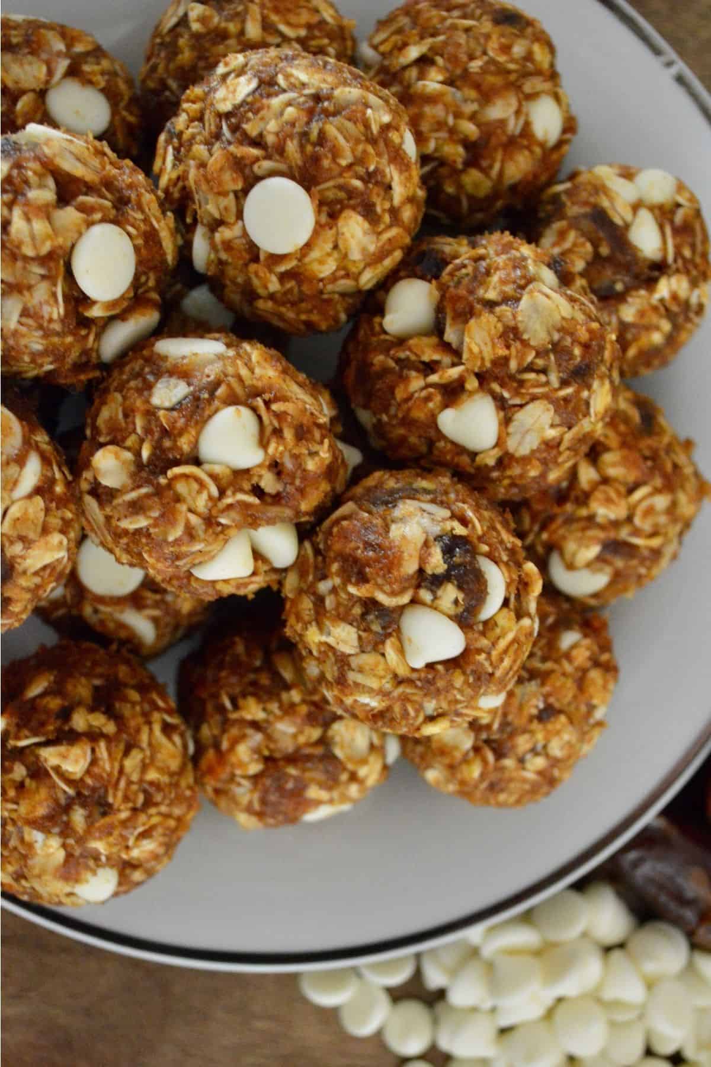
Input: need width of the round ball of oats located at x=291, y=185
Options: 5.4 cm | 3.3 cm
Output: 3.3 cm
Input: Width across the white chocolate chip located at x=103, y=261, please.
Output: 1.0 cm
Input: Guess how far the round ball of oats located at x=291, y=185 is from the lens.
Options: 22.6 cm | 80.5 cm | 42.6 cm
Output: 22.6 cm
Input: Estimate the real-world distance between the round ball of oats located at x=291, y=185 and the white chocolate chip located at x=103, y=261.
Options: 24.0 cm | 11.6 cm | 5.6 cm | 2.7 cm
Output: 2.7 cm
